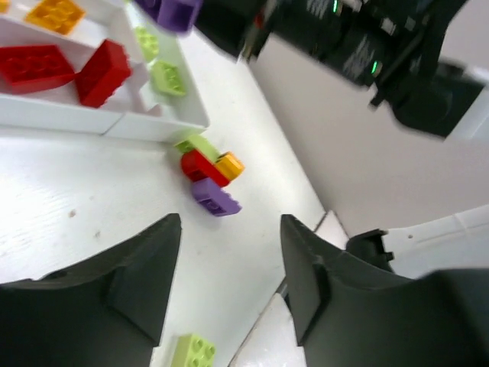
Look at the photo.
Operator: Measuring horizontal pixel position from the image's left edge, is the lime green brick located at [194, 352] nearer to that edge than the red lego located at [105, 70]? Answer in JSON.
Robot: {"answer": "no"}
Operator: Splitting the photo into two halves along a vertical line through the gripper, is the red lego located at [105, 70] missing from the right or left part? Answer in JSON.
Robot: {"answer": "right"}
